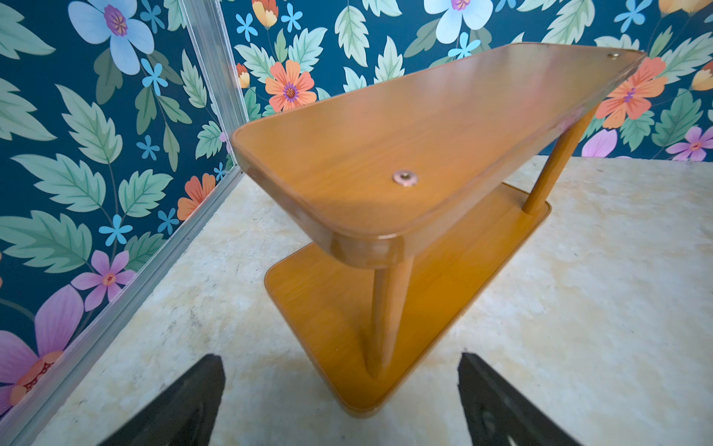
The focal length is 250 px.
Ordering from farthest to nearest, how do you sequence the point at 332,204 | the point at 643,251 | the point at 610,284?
the point at 643,251 → the point at 610,284 → the point at 332,204

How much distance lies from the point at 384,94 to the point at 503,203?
0.230 metres

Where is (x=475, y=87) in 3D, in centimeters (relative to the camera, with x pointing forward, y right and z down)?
(14.8, 7.4, -7.5)

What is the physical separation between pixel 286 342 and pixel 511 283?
19.8 centimetres

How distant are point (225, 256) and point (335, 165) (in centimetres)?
22.3

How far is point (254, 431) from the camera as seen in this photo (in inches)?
5.99

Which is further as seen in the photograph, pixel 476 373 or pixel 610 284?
pixel 610 284

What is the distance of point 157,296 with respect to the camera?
0.752 ft

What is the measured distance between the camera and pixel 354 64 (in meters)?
0.379

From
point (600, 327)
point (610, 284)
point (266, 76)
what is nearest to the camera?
point (600, 327)

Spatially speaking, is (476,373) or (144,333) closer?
(476,373)

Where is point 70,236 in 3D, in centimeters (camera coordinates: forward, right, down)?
(24.0, -26.9, 1.3)

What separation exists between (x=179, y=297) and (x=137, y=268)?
0.130 meters

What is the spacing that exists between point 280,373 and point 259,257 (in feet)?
0.376

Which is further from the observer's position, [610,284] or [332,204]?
[610,284]

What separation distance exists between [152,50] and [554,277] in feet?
1.639

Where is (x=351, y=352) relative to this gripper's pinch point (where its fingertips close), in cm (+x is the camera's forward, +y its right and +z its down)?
(8.5, 0.1, 3.8)

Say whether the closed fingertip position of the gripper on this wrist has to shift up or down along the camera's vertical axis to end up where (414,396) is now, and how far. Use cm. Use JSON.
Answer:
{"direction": "down", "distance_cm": 5.5}

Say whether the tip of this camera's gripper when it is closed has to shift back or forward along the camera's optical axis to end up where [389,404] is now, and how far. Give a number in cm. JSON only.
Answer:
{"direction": "forward", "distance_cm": 6.4}

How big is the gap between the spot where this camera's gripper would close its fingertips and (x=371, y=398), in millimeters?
86

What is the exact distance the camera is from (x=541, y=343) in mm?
184

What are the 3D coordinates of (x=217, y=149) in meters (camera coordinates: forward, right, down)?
(0.426, -0.227, -0.116)

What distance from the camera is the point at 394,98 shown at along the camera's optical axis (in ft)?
0.445

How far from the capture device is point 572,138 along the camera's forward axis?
22.6 centimetres

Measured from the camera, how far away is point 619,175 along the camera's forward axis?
0.345 meters

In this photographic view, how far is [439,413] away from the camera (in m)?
0.155

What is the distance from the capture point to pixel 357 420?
0.506 ft
